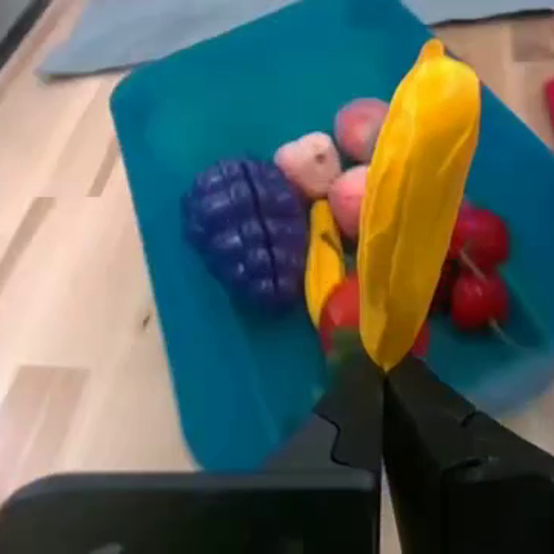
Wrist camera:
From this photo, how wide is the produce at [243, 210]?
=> about 4.8 centimetres
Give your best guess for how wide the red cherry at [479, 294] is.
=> about 2.1 centimetres
